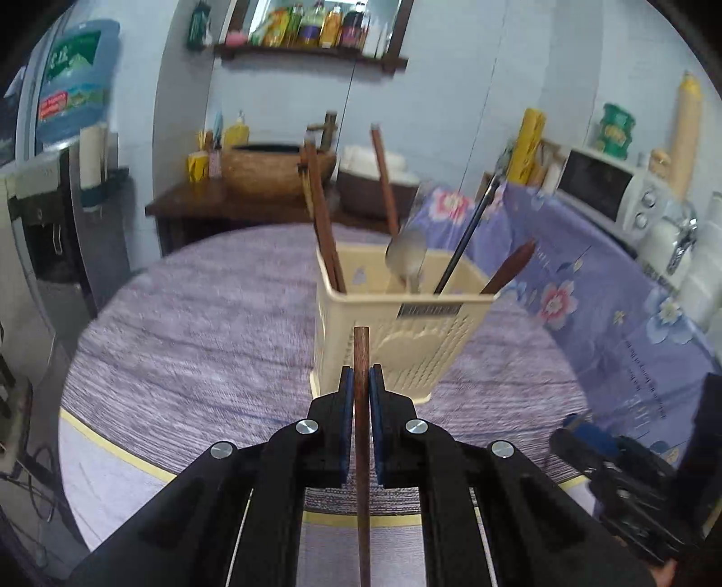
Of the two, pixel [534, 104] and pixel [224, 287], the farther is pixel [534, 104].
Out of pixel [311, 270] and pixel [430, 412], the one further from the camera is pixel [311, 270].
Pixel [418, 340] is at a depth of 0.21 m.
